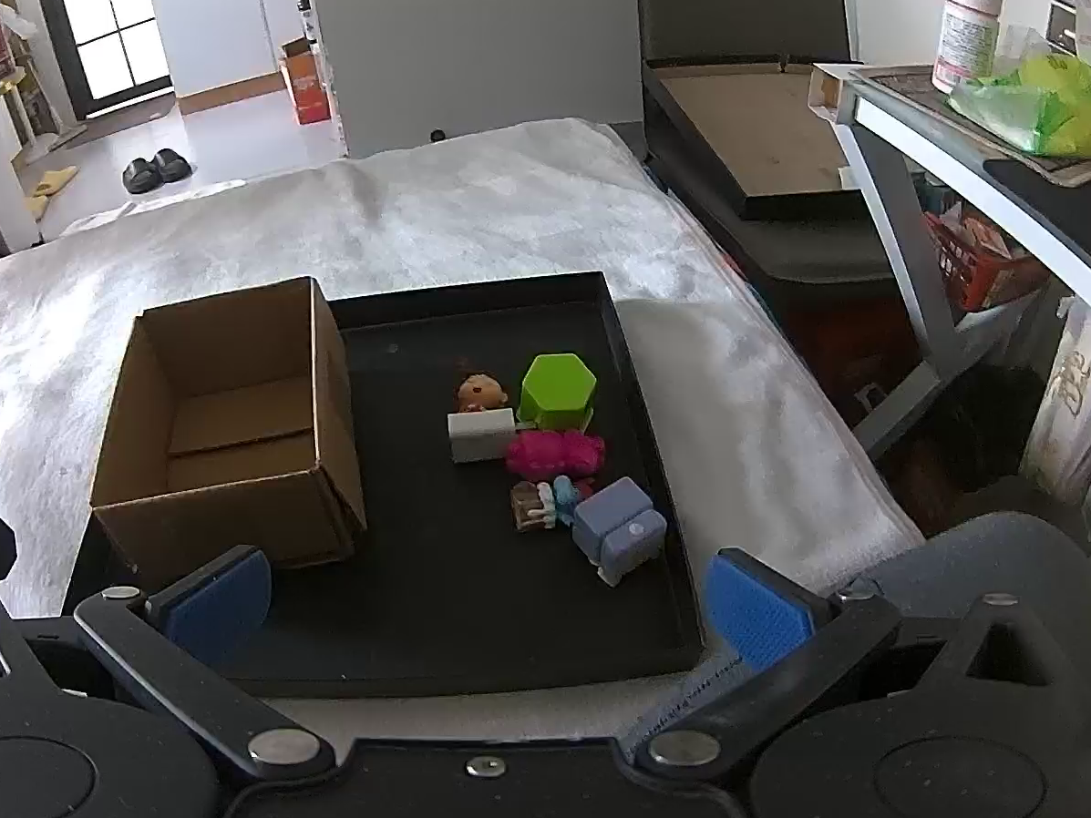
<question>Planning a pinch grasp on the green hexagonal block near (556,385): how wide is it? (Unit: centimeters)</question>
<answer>~5.1cm.</answer>
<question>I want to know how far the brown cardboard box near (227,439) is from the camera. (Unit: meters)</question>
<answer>~0.519m.</answer>
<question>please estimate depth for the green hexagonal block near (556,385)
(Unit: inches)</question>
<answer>~18.6in.</answer>
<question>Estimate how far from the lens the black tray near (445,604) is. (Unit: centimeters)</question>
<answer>~41.1cm.</answer>
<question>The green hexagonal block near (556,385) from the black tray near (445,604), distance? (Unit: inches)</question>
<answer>~6.6in.</answer>
